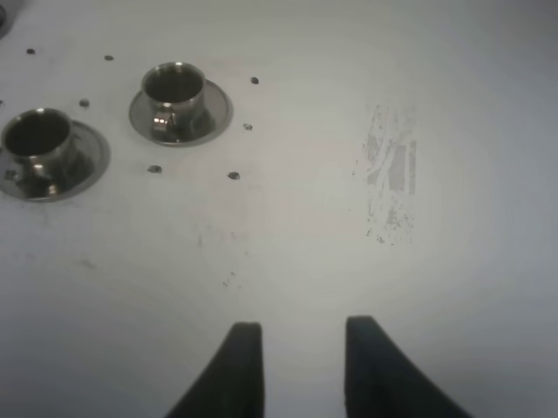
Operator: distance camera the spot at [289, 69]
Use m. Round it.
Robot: The spot at [289, 69] sits about 0.55 meters away.
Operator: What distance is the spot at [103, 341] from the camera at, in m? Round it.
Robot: Approximately 0.37 meters.
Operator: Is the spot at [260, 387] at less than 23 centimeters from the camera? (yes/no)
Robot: yes
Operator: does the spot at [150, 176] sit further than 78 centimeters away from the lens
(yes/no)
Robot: no
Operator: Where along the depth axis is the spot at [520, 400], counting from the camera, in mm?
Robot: It's 343 millimeters away.
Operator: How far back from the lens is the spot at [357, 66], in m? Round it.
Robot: Looks like 0.55 meters.
